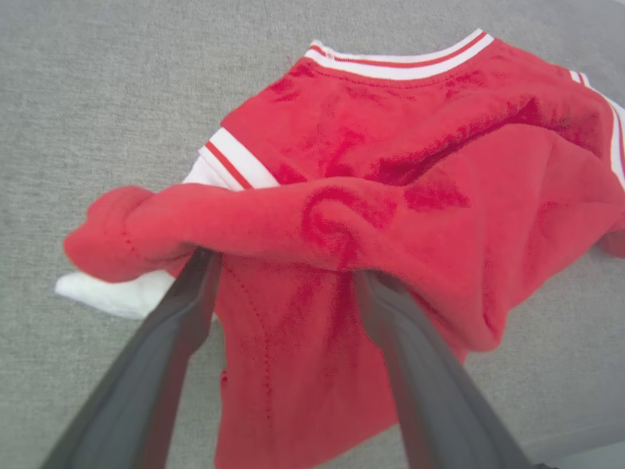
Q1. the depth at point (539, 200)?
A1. Its depth is about 18.1 cm.

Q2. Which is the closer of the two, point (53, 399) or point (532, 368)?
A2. Going with point (53, 399).

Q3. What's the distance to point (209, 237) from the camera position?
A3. Around 9.9 cm.

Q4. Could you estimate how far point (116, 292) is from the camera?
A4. Point (116, 292) sits about 12.8 cm away.

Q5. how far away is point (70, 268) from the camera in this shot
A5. Point (70, 268) sits about 13.6 cm away.

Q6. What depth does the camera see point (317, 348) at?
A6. Somewhere near 13.0 cm.

